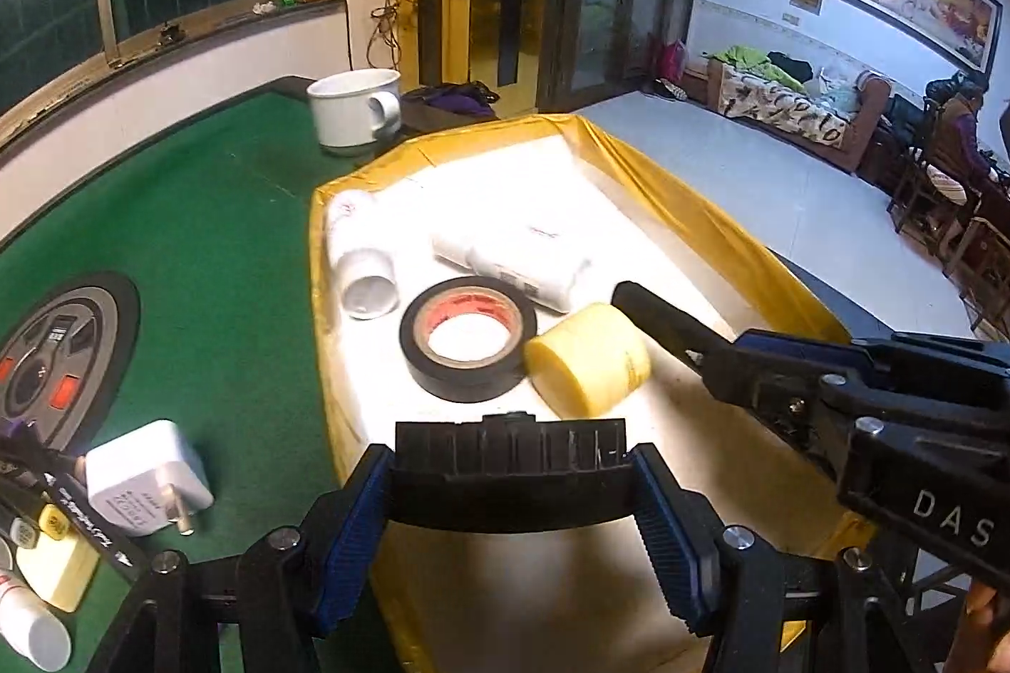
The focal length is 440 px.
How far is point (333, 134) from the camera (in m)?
0.335
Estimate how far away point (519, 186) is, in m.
0.262
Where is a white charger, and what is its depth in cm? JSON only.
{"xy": [143, 477], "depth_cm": 11.3}
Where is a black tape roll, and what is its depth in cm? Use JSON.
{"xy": [467, 338], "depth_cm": 19.6}
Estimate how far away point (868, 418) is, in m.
0.073
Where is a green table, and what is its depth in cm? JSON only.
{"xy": [197, 224], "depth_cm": 28.3}
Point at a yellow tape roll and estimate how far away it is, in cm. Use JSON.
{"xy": [589, 357], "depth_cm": 15.4}
